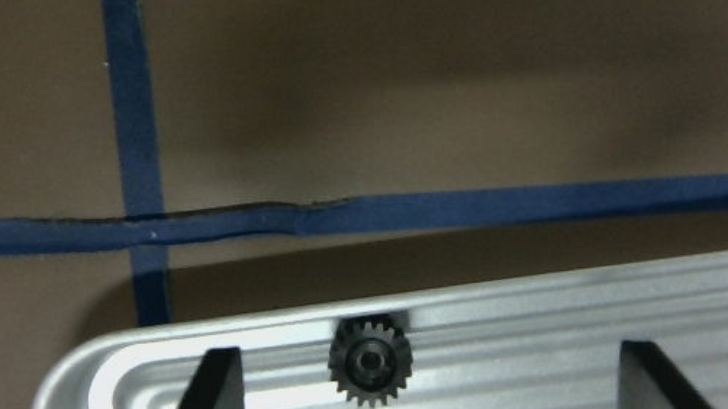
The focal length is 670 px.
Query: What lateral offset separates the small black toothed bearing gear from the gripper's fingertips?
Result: left 14 mm
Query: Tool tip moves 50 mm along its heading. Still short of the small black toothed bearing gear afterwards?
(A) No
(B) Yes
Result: (A) No
